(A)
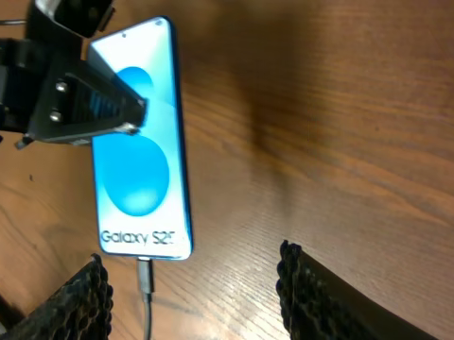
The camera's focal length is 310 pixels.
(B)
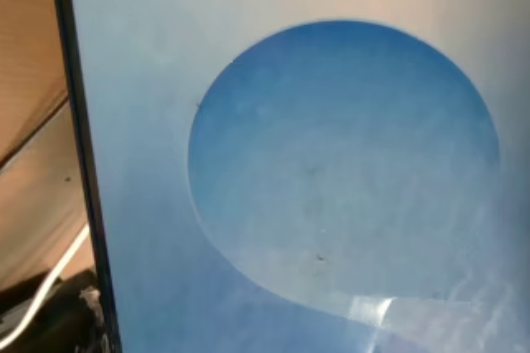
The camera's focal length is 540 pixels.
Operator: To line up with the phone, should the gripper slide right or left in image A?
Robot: left
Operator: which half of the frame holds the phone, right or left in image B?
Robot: right
